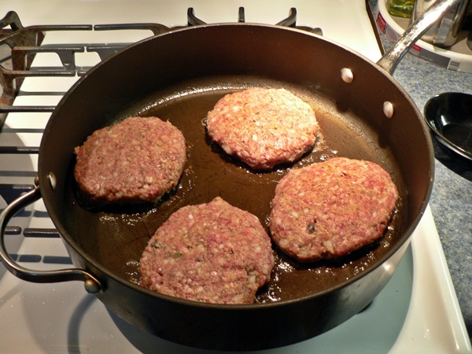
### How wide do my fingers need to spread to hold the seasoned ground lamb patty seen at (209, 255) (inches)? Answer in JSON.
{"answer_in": 3.7}

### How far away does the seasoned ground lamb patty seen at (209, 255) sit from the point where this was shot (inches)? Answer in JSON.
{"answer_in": 17.5}

